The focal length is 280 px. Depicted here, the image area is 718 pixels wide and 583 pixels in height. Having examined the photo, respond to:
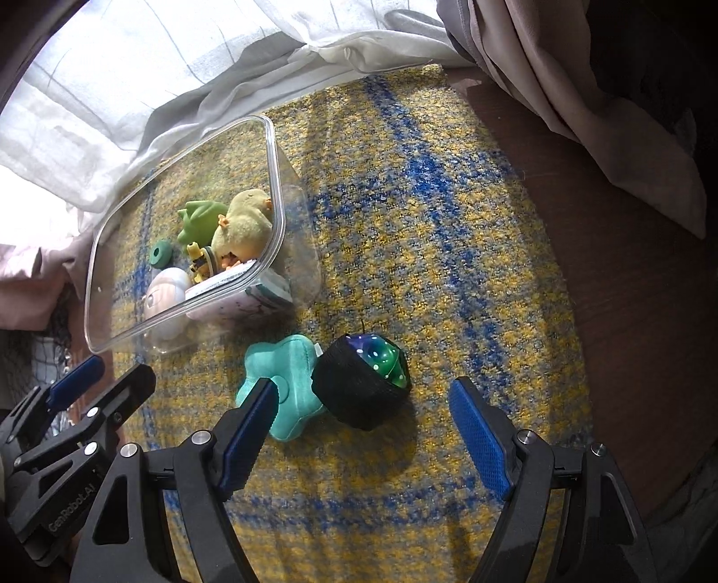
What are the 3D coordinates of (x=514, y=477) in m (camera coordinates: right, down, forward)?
(0.042, 0.047, 0.055)

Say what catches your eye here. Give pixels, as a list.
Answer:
- mat (449, 224)
- clear plastic bin (275, 180)
- teal plush star (287, 368)
- green glossy inset (386, 361)

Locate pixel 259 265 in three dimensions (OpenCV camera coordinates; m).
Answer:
(-0.057, -0.021, 0.148)

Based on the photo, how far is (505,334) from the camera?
7.04 inches

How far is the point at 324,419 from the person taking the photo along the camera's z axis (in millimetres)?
193

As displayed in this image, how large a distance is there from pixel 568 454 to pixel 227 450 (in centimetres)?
10.5

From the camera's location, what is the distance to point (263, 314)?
214 mm

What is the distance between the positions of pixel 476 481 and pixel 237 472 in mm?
173

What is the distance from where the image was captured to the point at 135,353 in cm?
24.2

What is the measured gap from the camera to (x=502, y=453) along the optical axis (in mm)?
64

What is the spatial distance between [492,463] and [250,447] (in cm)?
7.7

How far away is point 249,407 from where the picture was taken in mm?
87

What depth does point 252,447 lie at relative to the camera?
3.09 inches

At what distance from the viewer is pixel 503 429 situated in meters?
0.073
